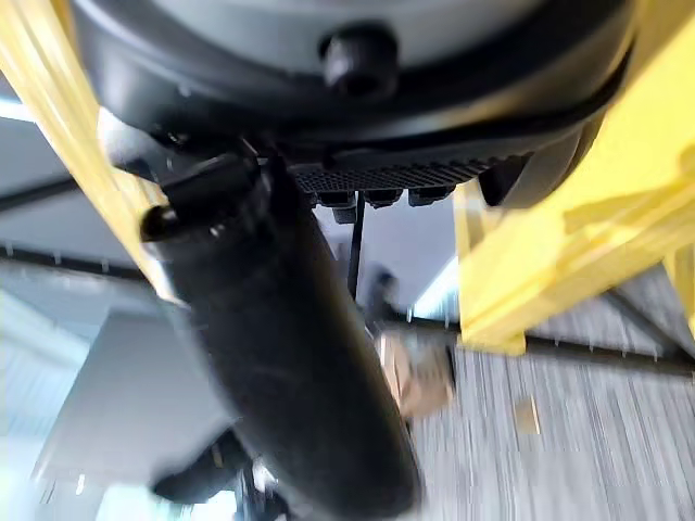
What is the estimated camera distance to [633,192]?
0.245m

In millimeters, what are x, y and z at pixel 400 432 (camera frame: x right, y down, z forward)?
(14, 43, 86)

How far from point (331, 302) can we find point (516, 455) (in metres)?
1.423

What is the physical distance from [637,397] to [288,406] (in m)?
1.096

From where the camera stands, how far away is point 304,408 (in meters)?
0.068

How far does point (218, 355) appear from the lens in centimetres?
6.0

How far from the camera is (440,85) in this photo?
5.1cm

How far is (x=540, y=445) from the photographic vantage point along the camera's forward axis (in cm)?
106.9

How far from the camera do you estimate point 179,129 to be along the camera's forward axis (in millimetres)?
55

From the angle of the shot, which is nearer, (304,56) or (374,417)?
(304,56)

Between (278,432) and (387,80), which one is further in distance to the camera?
(278,432)

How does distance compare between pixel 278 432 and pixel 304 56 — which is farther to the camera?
pixel 278 432

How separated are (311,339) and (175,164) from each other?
0.039 meters

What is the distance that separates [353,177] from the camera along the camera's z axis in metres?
0.072

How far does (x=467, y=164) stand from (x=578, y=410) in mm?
1184

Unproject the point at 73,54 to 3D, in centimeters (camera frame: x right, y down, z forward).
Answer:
(-14.6, -11.6, 17.2)

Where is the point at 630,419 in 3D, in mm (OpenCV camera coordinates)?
(721, 375, 818)

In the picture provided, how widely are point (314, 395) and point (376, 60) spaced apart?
6.0cm

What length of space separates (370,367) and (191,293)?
4.2 cm

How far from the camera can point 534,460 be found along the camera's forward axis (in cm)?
107.9

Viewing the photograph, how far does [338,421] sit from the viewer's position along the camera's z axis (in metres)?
0.072
